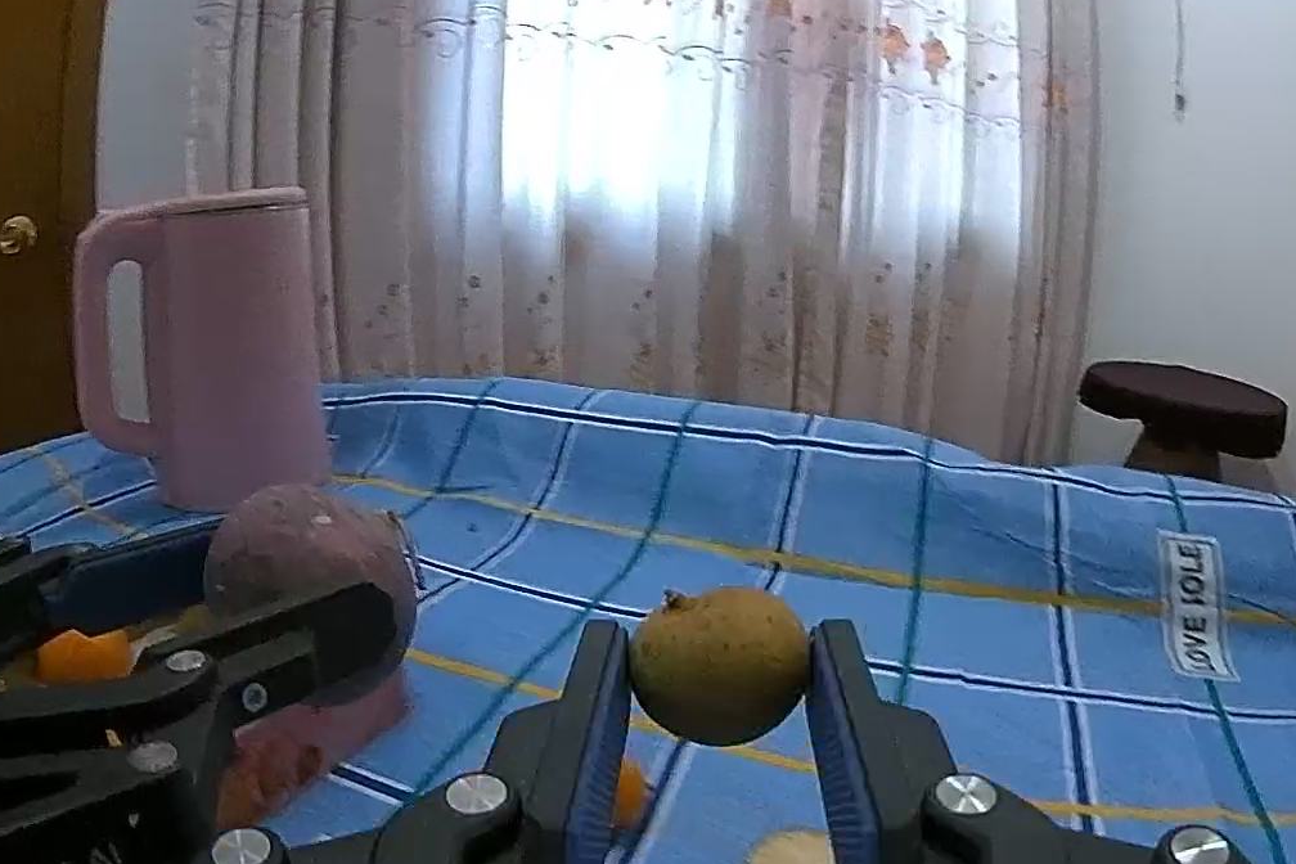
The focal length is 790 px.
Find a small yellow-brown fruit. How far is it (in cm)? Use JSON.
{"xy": [719, 665], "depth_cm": 10.8}
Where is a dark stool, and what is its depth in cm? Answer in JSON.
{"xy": [1198, 415], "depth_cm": 169.2}
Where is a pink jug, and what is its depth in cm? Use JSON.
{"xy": [234, 392], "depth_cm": 45.4}
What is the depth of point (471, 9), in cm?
104.7
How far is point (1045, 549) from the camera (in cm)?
39.2
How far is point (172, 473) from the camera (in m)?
0.452
